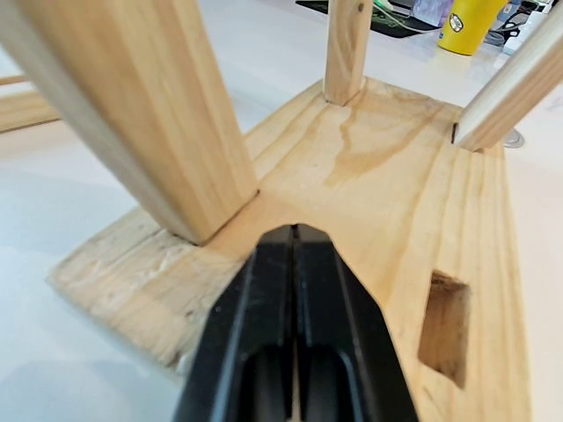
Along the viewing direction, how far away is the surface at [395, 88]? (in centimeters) Roughly 21.7 cm.
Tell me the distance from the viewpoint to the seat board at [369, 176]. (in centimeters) I'd say 13.6 cm.
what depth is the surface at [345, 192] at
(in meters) Close to 0.126 m.
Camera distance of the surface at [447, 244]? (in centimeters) Close to 11.1 cm.
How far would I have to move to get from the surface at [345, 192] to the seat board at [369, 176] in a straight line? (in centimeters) The distance is about 2.0 cm.
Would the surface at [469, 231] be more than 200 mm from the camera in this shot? nope
